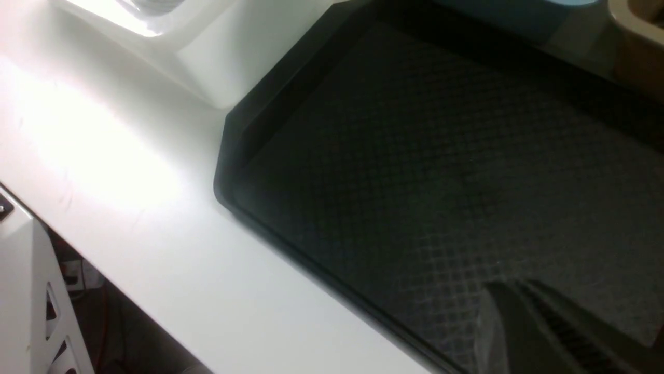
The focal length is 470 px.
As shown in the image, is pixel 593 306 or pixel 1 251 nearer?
pixel 593 306

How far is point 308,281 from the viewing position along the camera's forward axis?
0.400 metres

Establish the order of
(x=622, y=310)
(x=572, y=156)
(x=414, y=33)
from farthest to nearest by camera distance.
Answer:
(x=414, y=33) > (x=572, y=156) > (x=622, y=310)

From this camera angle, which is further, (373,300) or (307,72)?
(307,72)

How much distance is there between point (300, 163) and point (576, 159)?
0.811 ft

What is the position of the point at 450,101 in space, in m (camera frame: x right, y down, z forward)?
(0.104, -0.091, 0.454)

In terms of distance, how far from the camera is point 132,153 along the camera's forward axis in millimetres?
477

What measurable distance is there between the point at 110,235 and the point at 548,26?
1.488 feet

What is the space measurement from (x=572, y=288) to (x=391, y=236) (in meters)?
0.147

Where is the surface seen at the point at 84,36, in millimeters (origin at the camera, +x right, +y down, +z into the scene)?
(-302, -187, 554)

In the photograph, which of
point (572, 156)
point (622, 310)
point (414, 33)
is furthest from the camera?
point (414, 33)

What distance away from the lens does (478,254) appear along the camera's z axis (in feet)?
1.280

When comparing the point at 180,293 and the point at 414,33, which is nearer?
the point at 180,293

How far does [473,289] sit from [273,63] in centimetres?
29.9

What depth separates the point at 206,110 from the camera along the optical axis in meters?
0.488

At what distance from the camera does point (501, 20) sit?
1.535 feet

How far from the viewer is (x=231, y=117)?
44.7 cm

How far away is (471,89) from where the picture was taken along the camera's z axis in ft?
1.498

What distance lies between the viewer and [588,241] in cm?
38.5

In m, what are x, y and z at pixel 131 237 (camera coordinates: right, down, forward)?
(-0.195, 0.038, 0.437)

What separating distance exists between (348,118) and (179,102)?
0.183m

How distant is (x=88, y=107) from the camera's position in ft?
1.668

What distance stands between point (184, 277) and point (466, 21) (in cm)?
37.2
